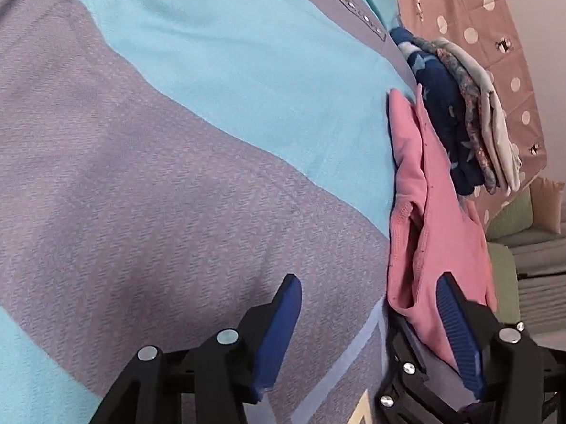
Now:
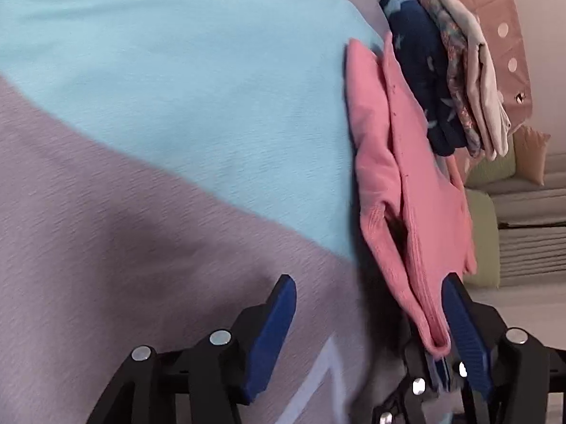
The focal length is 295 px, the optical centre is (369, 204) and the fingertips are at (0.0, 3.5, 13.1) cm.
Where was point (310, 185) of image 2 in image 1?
[368, 186]
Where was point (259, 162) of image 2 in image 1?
[335, 164]
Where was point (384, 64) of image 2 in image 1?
[416, 108]
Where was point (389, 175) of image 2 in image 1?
[419, 186]
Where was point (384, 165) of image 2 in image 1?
[416, 178]
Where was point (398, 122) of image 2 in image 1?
[428, 151]
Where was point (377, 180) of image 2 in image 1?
[410, 188]
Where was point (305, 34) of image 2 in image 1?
[359, 83]
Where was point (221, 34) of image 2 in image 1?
[304, 75]
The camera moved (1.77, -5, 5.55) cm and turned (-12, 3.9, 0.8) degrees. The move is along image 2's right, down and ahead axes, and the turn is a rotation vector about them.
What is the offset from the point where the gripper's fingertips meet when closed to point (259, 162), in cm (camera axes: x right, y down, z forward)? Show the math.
In image 1: (335, 164)
Lens distortion: small
With the camera's turn undone = (335, 164) rotated by (12, -3.9, -0.8) degrees = (311, 98)
Disparity in y = 98 - 162 = -64 px
Pixels from centre = 98 - 204 = -106 px
Depth = (focal length · move down - pixels from centre · move ahead) / disparity = (295 · (-5) - (-106) · 5.55) / (-64) = (-1475 - (-588.3)) / (-64) = -886.7 / (-64) = 13.9 cm
Right of the camera ≈ -5.5 cm
Down from the camera ≈ -2.1 cm
From the fingertips = (right, down, depth) - fingertips = (-5.5, -2.1, 13.9) - (0.0, 3.5, 13.1) = (-5.5, -5.6, 0.8) cm
Between the fingers? no
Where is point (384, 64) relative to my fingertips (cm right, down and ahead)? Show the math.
In image 1: (416, 108)
Lens distortion: too large to triangulate
Estimated depth ≈ 24.3 cm
Right of the camera ≈ 1.3 cm
Down from the camera ≈ -12.6 cm
From the fingertips = (right, down, depth) - fingertips = (1.3, -12.6, 24.3) - (0.0, 3.5, 13.1) = (1.3, -16.1, 11.2) cm
Between the fingers? no
